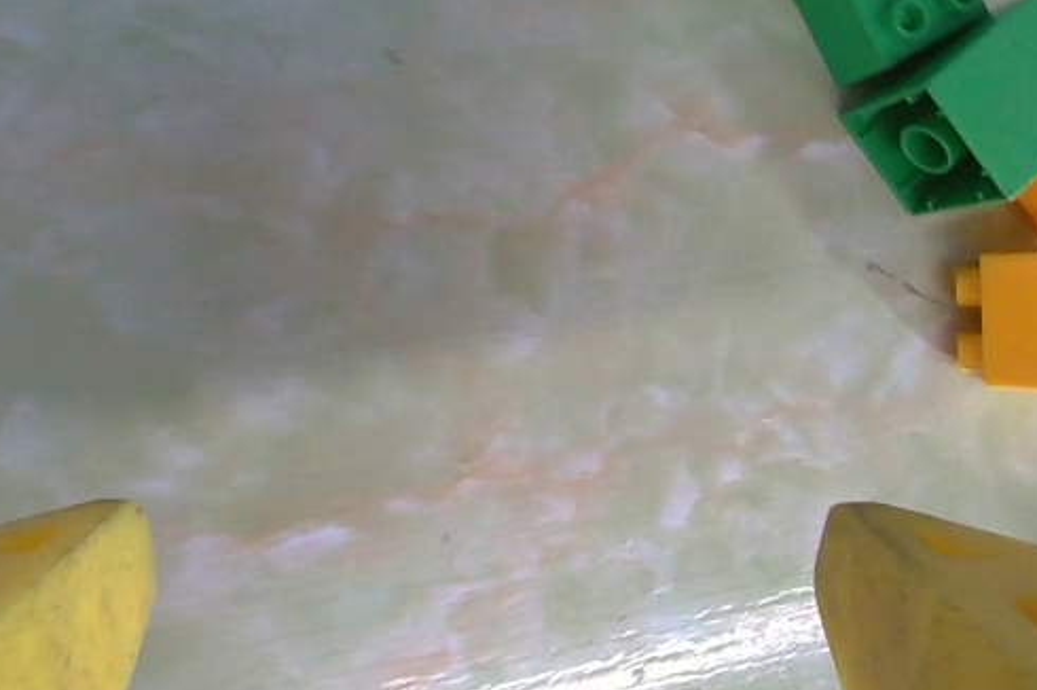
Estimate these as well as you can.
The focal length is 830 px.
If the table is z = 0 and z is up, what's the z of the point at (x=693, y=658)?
about 0.0 cm
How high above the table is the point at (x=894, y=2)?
about 2.3 cm
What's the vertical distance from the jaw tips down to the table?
about 8.9 cm
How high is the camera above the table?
about 18.5 cm
